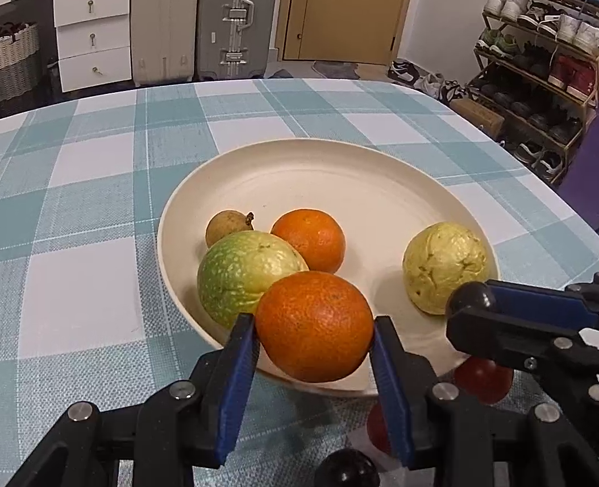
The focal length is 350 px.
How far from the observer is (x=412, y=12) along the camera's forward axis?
2356 mm

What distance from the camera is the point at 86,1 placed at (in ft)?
3.459

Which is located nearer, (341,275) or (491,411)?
(491,411)

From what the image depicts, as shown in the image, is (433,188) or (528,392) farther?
(433,188)

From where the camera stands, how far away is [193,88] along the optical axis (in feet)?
1.279

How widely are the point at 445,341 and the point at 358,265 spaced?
6.8 cm

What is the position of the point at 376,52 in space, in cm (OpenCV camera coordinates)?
(62.4, -157.7, 253.2)

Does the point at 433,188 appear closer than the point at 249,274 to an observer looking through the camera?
No

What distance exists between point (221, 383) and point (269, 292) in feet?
0.125

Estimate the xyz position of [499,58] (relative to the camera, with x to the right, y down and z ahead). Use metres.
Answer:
(1.067, -0.990, 1.458)

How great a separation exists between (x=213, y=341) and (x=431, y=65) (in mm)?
2873

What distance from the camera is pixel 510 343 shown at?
0.338 ft

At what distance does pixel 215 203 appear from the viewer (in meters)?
0.220

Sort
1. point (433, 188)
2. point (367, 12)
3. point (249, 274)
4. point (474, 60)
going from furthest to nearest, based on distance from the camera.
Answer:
point (367, 12)
point (474, 60)
point (433, 188)
point (249, 274)

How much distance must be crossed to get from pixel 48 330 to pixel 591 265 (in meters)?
0.418

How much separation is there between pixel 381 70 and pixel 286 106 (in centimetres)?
253.3

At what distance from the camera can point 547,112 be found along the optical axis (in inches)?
52.11

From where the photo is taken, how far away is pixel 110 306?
0.546 ft

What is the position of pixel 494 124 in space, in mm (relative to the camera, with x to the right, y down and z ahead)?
(951, -582, 1454)

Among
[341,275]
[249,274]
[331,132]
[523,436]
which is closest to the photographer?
[523,436]

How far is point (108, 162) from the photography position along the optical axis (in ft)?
0.853

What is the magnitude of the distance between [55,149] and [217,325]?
0.853 ft

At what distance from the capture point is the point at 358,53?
2.484m
